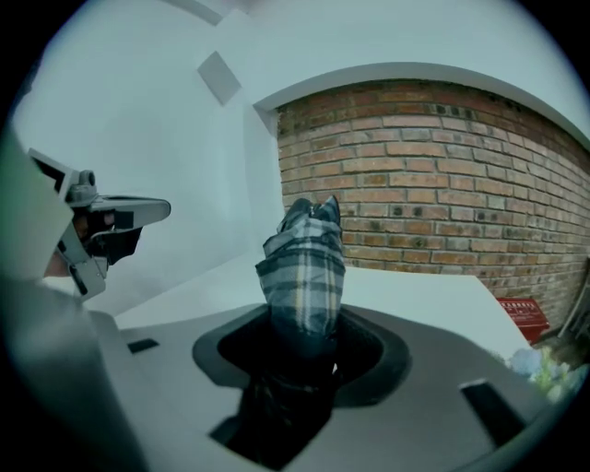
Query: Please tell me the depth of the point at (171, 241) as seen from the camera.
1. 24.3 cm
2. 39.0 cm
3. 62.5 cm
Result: 2.
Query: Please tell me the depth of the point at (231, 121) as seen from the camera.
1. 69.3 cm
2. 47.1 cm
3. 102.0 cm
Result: 2.
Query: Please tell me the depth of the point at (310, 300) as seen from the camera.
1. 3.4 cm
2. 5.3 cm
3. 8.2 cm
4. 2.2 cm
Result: 3.
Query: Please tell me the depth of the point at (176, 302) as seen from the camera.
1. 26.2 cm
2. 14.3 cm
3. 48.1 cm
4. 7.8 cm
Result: 1.
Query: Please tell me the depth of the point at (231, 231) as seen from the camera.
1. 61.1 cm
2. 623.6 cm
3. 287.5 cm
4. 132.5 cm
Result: 1.
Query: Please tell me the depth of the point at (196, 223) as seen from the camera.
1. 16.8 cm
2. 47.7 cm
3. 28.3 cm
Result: 2.
